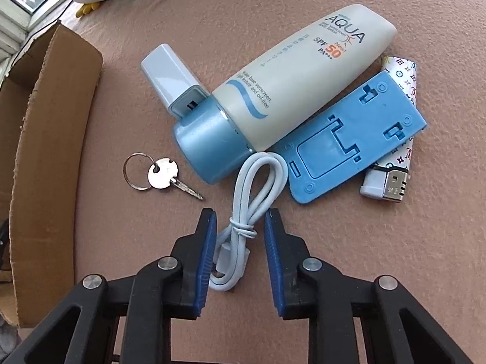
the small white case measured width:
22 mm
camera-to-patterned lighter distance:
104 mm
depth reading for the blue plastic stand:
112 mm
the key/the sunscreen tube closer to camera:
The sunscreen tube
